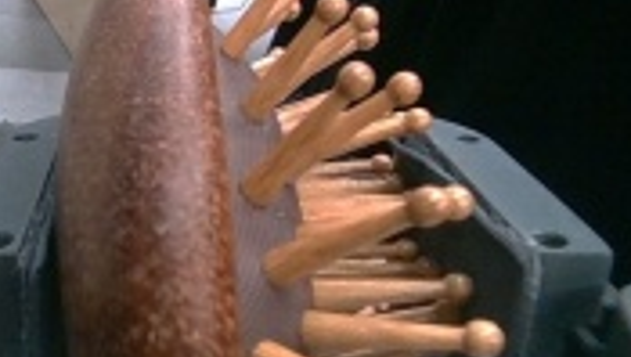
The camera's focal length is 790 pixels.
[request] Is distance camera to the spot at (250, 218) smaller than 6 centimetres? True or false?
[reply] false
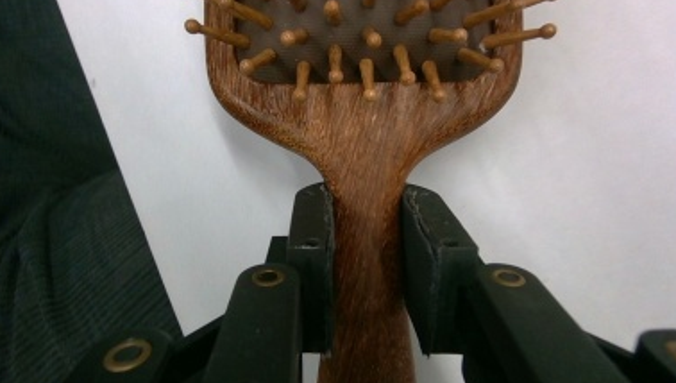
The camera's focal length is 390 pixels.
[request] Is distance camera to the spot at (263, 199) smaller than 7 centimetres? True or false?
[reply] false
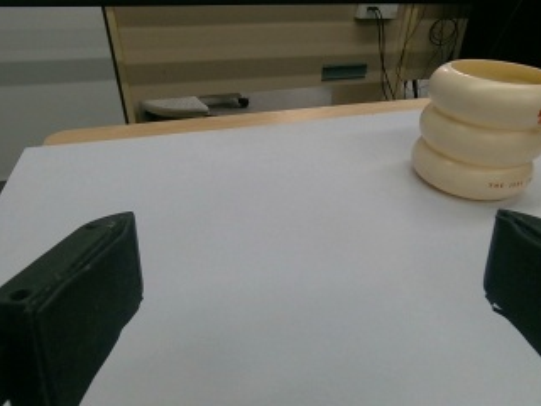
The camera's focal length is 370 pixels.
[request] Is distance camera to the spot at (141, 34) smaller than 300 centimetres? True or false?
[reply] true
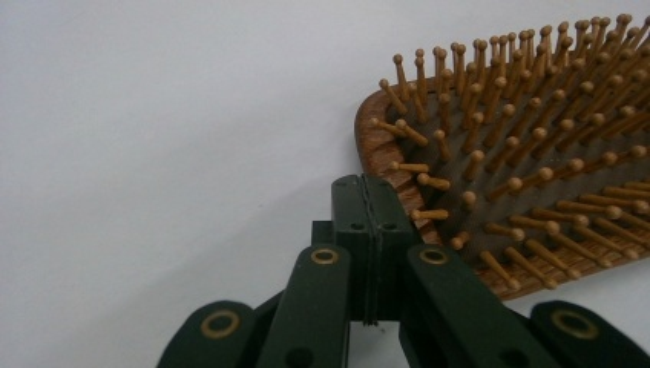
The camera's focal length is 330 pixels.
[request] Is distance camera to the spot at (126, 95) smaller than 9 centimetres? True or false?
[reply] false
